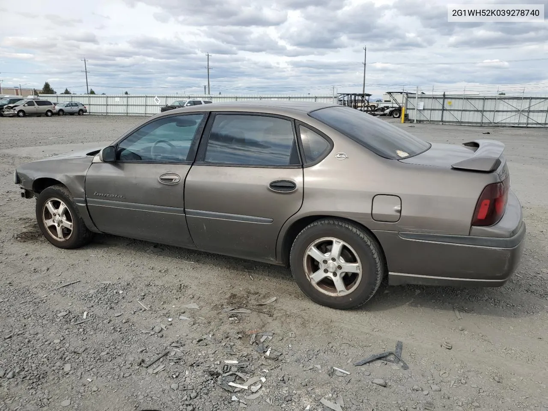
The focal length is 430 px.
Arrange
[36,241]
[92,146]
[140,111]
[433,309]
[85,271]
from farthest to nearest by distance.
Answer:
[140,111], [92,146], [36,241], [85,271], [433,309]

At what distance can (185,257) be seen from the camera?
455cm

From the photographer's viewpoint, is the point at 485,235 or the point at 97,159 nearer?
the point at 485,235

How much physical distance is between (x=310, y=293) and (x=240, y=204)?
0.93 m

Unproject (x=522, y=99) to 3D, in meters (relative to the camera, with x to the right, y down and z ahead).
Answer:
(18.09, -7.75, 31.47)

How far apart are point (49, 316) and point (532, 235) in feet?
16.8

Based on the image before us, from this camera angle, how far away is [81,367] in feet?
8.95

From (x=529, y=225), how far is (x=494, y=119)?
31.0 metres

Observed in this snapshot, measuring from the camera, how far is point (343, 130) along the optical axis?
3.47 m

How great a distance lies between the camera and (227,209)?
144 inches

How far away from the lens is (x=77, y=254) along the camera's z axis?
464 centimetres

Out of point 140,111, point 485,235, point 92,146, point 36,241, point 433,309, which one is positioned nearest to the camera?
point 485,235

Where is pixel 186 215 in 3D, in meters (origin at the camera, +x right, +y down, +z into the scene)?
(-0.79, 0.09, 3.88)

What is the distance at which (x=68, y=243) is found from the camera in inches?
185

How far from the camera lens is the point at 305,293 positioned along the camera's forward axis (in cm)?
354

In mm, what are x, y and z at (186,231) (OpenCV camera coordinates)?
(-794, 236, 3939)

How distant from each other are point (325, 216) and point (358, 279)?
544mm

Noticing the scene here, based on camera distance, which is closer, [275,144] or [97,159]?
[275,144]

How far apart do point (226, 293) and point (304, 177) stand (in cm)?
124

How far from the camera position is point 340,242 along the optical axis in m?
3.27

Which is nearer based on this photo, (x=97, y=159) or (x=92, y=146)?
(x=97, y=159)

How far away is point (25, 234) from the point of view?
17.2 feet

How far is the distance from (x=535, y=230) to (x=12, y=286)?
5.75m
